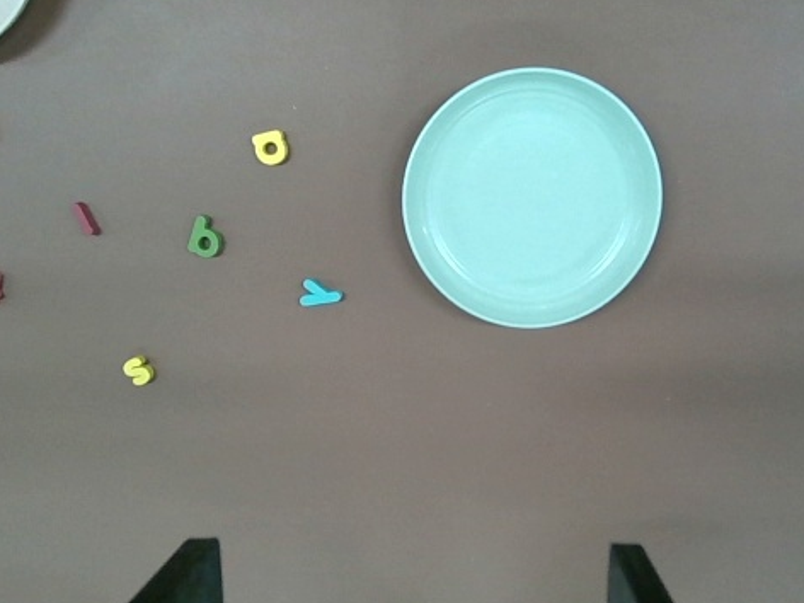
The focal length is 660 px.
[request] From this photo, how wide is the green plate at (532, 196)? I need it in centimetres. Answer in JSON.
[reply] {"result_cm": 20}
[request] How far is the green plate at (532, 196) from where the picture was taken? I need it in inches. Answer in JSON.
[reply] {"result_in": 21}
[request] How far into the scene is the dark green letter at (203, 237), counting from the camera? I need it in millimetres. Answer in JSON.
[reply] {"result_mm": 548}
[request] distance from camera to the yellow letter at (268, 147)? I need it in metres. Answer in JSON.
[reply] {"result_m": 0.53}
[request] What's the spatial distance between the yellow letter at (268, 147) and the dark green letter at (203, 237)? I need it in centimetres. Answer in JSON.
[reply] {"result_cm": 9}
